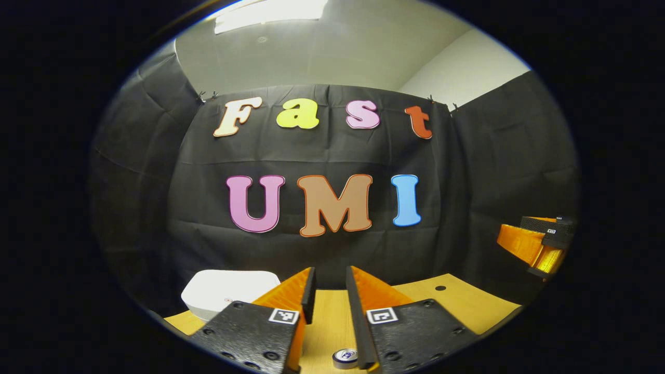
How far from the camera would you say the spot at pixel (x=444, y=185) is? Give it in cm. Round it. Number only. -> 68
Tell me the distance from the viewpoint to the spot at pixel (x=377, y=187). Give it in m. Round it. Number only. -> 0.72
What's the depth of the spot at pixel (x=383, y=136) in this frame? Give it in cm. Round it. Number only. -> 75
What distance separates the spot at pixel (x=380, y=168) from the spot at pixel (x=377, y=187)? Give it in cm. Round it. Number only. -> 10
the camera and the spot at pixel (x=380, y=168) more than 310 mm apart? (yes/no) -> Yes.
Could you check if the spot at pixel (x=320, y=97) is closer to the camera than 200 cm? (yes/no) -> Yes.
